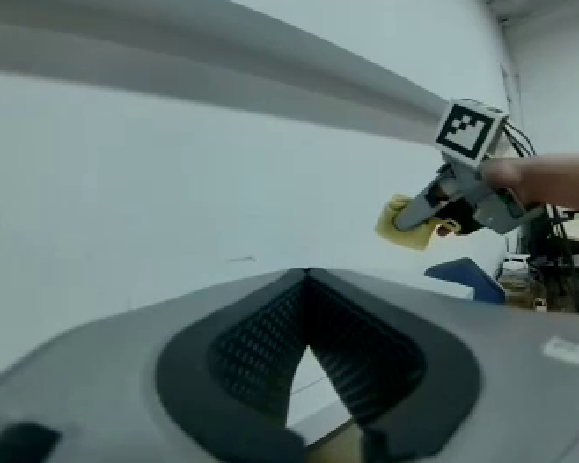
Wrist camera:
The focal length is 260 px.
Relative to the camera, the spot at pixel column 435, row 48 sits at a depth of 0.86 m.
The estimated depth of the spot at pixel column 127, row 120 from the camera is 0.44 m.
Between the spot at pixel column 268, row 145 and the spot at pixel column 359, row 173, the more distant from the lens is the spot at pixel column 359, row 173.
